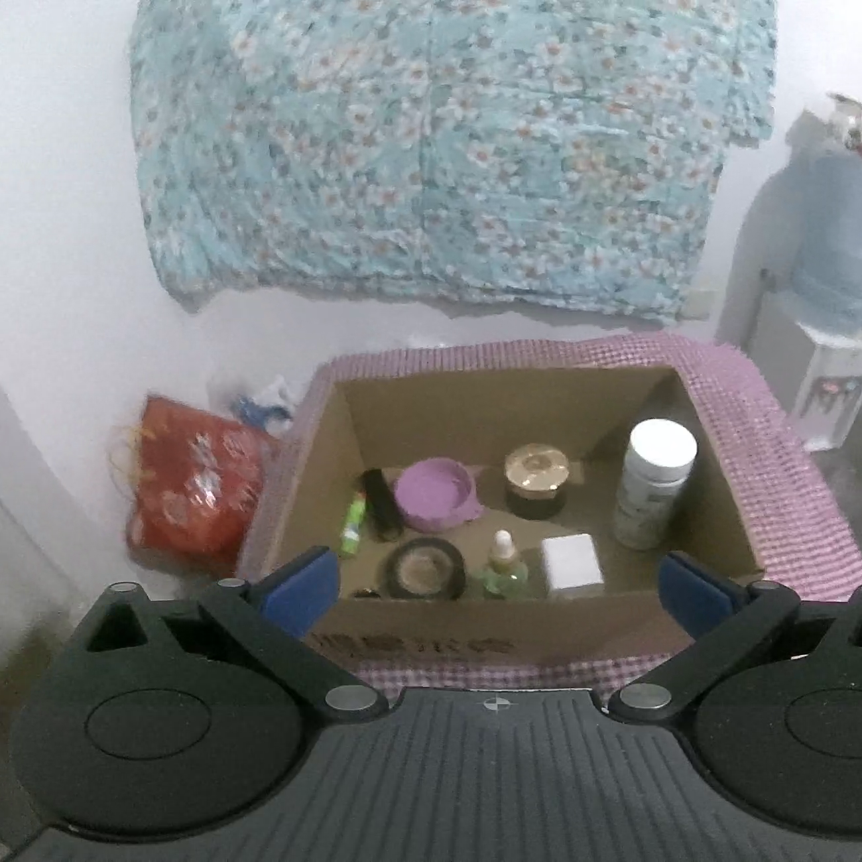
**Question:** Using the pink checked cloth seen at column 802, row 491 as the anchor, say whether the open cardboard box seen at column 485, row 404 is right or left of it in the image.
**Answer:** left

**Question:** Does the white-capped bottle seen at column 656, row 483 measure less than 0.07 m in width? (Y/N)
**Answer:** Y

**Question:** Determine if the black tube seen at column 382, row 500 sits right or left of the white cube box seen at column 572, row 564 in the picture.
**Answer:** left

**Question:** In the photo, is the floral cloth seen at column 445, row 146 right or left of the red patterned bag seen at column 191, row 483?
**Answer:** right

**Question:** The floral cloth seen at column 445, row 146 remains still. In the picture, must the gold-lidded dark jar travel down or up to get to it?
**Answer:** up

**Question:** Horizontally in the photo, is the path from the red patterned bag seen at column 191, row 483 to the round black tin seen at column 425, row 568 to the right or to the left?
**Answer:** right

**Question:** Which side of the pink checked cloth seen at column 802, row 491 is the gold-lidded dark jar on in the image, left or right?
**Answer:** left

